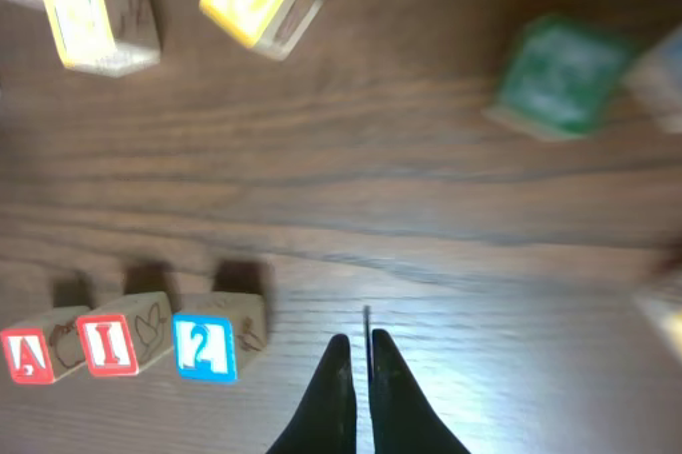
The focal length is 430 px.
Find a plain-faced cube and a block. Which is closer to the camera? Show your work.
Plain-faced cube: at (99, 7), depth ≈ 17.5 cm
Block: at (42, 347), depth ≈ 21.7 cm
Comparison: 17.5 < 21.7
Answer: plain-faced cube
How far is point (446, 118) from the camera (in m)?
0.174
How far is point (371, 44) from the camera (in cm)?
17.7
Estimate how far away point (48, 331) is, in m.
0.219
